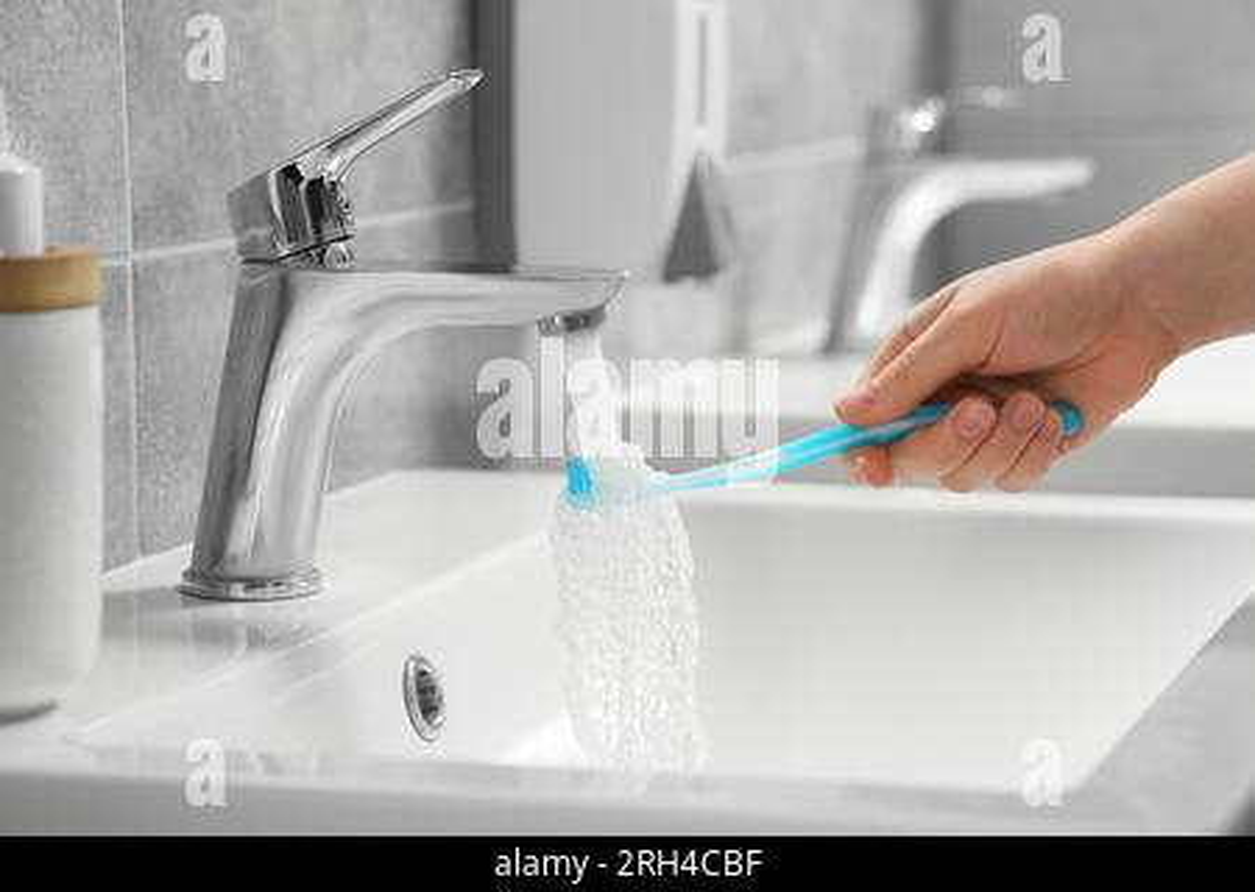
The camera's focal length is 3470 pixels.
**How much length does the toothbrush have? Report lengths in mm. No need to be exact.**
171 mm

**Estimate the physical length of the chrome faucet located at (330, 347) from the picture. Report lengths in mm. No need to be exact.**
195 mm

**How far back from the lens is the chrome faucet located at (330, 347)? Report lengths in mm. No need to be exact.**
1155 mm

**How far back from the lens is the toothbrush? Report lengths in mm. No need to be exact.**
1146 mm

